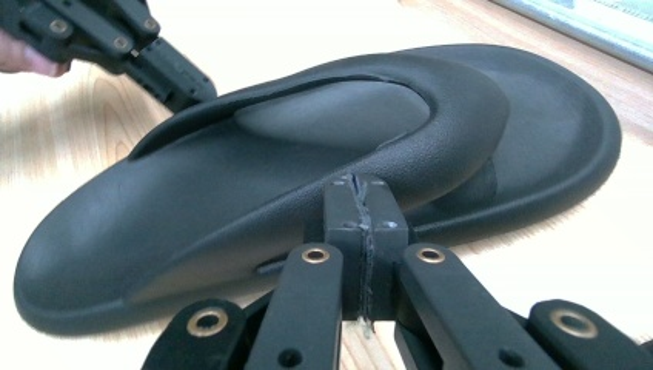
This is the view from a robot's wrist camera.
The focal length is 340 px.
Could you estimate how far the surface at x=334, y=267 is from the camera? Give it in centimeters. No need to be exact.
7 cm
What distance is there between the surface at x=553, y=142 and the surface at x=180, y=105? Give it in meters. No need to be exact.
0.18 m
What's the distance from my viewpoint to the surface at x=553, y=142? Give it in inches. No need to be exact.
5 in
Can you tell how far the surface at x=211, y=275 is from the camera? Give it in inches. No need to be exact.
5 in
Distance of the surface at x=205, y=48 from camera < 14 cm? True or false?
False
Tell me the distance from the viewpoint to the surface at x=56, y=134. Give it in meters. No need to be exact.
0.25 m
